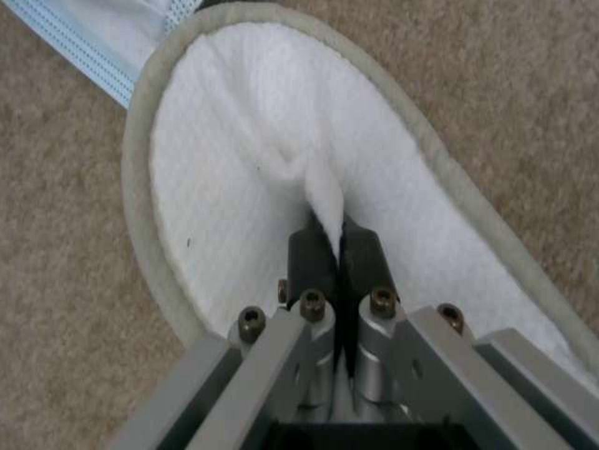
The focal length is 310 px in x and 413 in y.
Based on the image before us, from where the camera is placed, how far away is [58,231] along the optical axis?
0.128m

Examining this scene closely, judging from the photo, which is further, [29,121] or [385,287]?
[29,121]

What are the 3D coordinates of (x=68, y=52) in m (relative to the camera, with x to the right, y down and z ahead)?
(-0.097, -0.054, 0.127)

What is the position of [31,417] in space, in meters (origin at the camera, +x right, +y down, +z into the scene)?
(-0.116, 0.063, 0.130)

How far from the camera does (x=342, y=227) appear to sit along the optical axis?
0.121m

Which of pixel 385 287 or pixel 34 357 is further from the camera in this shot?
pixel 34 357

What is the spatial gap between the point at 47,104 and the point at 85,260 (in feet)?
0.171

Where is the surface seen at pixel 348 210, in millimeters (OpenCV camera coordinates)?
(21, -4, 132)

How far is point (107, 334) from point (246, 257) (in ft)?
0.213

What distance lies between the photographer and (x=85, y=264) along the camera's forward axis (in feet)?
0.418

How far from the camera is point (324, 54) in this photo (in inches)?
4.94

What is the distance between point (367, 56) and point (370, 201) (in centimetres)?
4.6

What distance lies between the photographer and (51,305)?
0.129 m

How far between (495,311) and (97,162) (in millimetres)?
175

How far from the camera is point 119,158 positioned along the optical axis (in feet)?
0.414

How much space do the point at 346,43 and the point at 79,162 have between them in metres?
0.119

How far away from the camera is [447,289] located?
12.9cm

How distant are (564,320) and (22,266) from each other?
9.06 inches

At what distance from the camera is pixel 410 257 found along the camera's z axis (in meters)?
0.131

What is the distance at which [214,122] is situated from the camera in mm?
123
